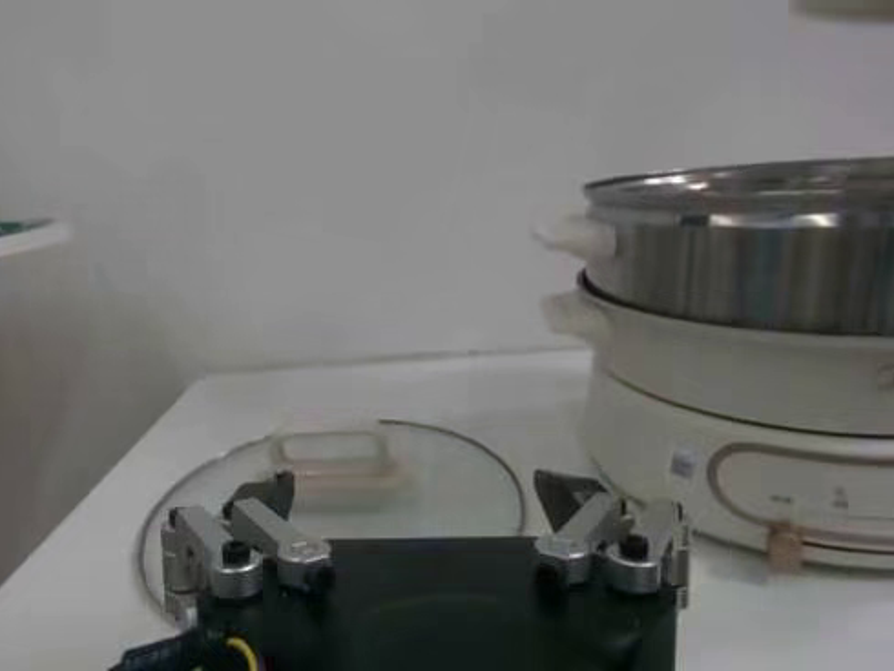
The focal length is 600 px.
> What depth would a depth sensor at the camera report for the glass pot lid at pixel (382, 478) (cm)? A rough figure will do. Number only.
44
